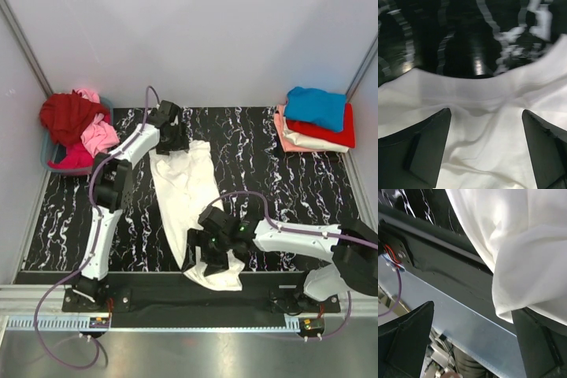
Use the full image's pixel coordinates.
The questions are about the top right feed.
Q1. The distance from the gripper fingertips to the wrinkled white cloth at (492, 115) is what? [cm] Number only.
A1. 1.3

